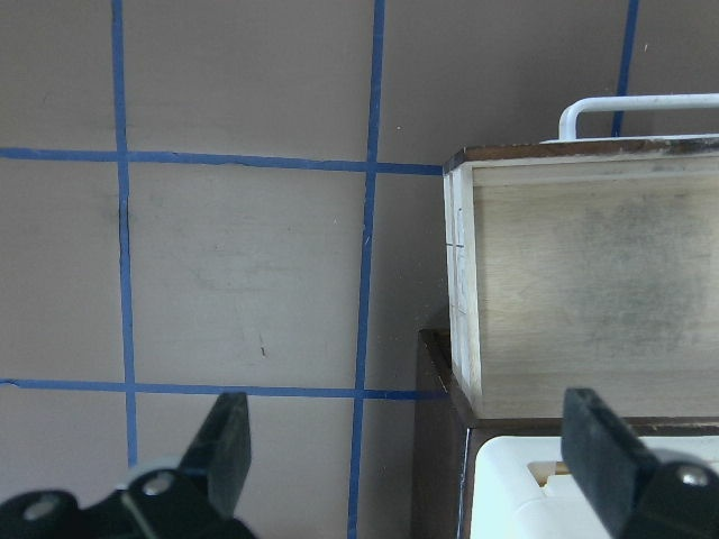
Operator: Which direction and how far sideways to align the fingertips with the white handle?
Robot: 21.4 cm to the right.
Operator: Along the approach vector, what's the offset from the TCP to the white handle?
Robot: Approx. 25.2 cm.
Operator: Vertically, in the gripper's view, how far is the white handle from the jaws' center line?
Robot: 11.2 cm up.
